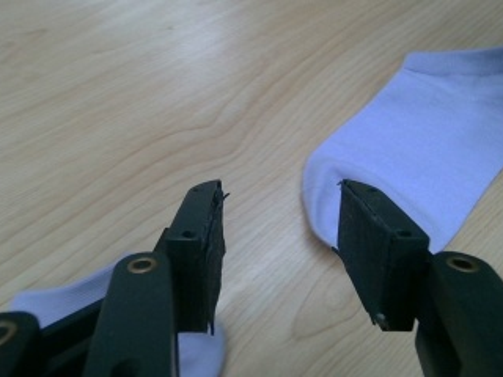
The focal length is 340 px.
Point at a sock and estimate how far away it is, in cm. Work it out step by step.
Position in the image: (426, 145)
Opposite edges: (376, 97), (480, 195)
Span in the image = sqrt((480 - 376)**2 + (195 - 97)**2) = 143 px
Physical span ~ 8.2 cm
Distance from the camera = focal length * physical span / span in the image = 340 * 8.2 / 143 = 19.5 cm
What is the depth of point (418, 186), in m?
0.182
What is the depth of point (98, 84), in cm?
22.8
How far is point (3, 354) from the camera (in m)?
0.051
